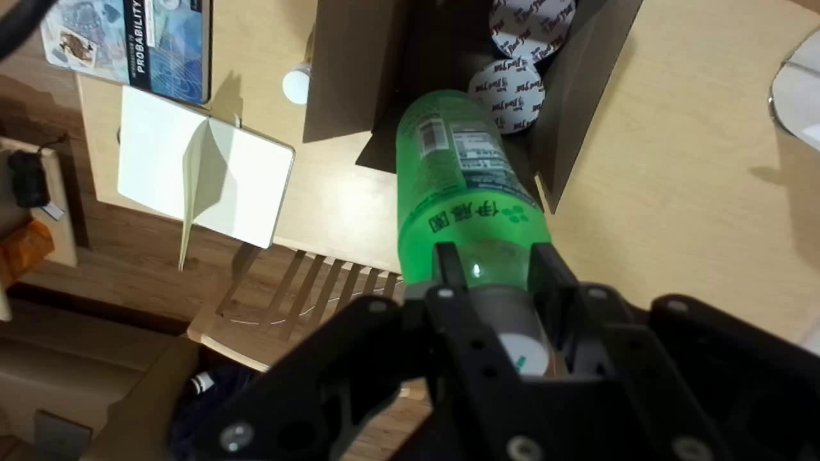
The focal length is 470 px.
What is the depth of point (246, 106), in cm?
74.1
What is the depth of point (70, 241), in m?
1.756
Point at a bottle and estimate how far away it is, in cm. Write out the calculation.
Location: (468, 207)
Opposite edges: (398, 233), (548, 231)
Size in the image = sqrt((548 - 398)^2 + (233 - 231)^2) = 150 px
Physical size ≈ 6.3 cm
Depth = focal length * physical size / size in the image = 470 * 6.3 / 150 = 19.7 cm
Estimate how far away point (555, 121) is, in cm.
51.2
